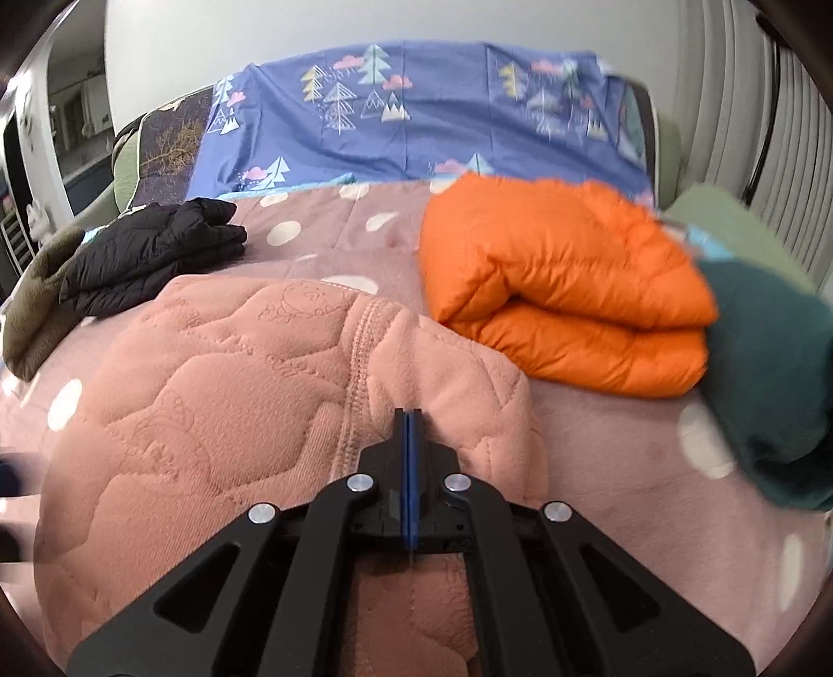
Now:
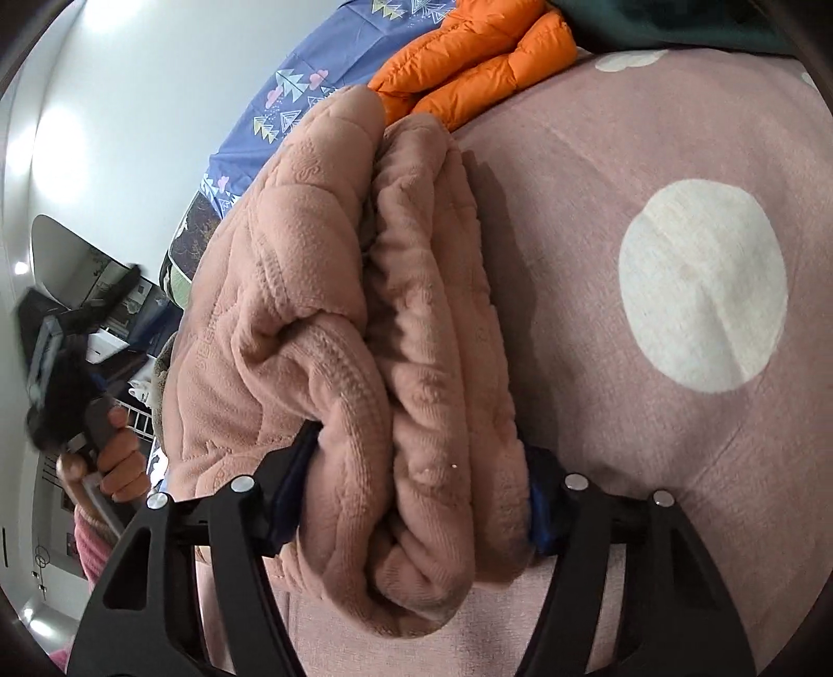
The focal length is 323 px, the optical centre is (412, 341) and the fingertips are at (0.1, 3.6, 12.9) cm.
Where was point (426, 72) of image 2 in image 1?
[565, 297]
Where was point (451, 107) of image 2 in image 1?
[550, 359]
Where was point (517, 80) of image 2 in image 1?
[623, 387]
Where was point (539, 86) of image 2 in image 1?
[628, 403]
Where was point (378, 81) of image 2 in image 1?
[511, 254]
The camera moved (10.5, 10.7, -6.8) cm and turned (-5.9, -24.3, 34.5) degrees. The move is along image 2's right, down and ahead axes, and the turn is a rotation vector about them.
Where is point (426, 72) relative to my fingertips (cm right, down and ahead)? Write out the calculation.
In image 1: (565, 297)
Lens distortion: noticeable, but triangulation still works here
With the camera's turn undone = (565, 297) rotated by (5.9, 24.3, -34.5) degrees = (696, 81)
Shift in x = 696 - 426 = 270 px
Pixels from centre = 696 - 412 = 284 px
Depth = (focal length * move right - pixels from centre * move ahead) / shift = (323 * 10.5 - 284 * (-6.8)) / 270 = (3391.5 - (-1931.2)) / 270 = 5322.7 / 270 = 19.7 cm
Right of the camera ~ 1.1 cm
Down from the camera ~ -22.1 cm
Offset = (right, down, depth) - fingertips = (1.1, -22.1, 19.7) - (0.1, 3.6, 12.9) = (1.0, -25.7, 6.8) cm
Would closing now pinch that exact spot? no
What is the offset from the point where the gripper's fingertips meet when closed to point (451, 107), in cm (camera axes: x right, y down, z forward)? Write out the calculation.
In image 1: (550, 359)
Lens distortion: noticeable, but triangulation still works here
With the camera's turn undone = (550, 359) rotated by (5.9, 24.3, -34.5) degrees = (724, 166)
Shift in x = 724 - 451 = 273 px
Pixels from centre = 724 - 412 = 312 px
Depth = (focal length * move right - pixels from centre * move ahead) / shift = (323 * 10.5 - 312 * (-6.8)) / 273 = (3391.5 - (-2121.6)) / 273 = 5513.1 / 273 = 20.2 cm
Right of the camera ~ 3.0 cm
Down from the camera ~ -18.3 cm
Offset = (right, down, depth) - fingertips = (3.0, -18.3, 20.2) - (0.1, 3.6, 12.9) = (2.9, -21.9, 7.3) cm
Would closing now pinch that exact spot? no
